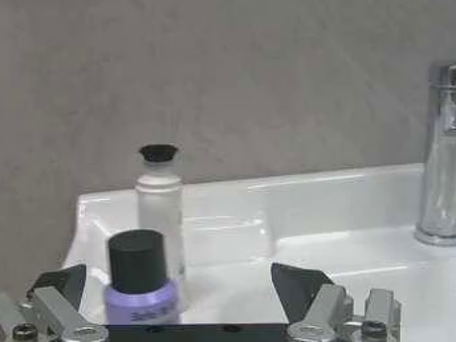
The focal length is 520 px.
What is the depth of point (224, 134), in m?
0.590
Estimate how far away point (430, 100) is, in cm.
51.2
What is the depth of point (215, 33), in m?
0.567
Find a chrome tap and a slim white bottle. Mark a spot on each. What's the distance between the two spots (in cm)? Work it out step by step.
Chrome tap: at (451, 153), depth ≈ 51.0 cm
Slim white bottle: at (159, 203), depth ≈ 42.8 cm
Offset across the image ≈ 29.2 cm
Depth offset = 51.0 - 42.8 = 8.2 cm
Straight-line distance = sqrt(offset across the image^2 + depth offset^2) = sqrt(29.2^2 + 8.2^2) = 30.3 cm
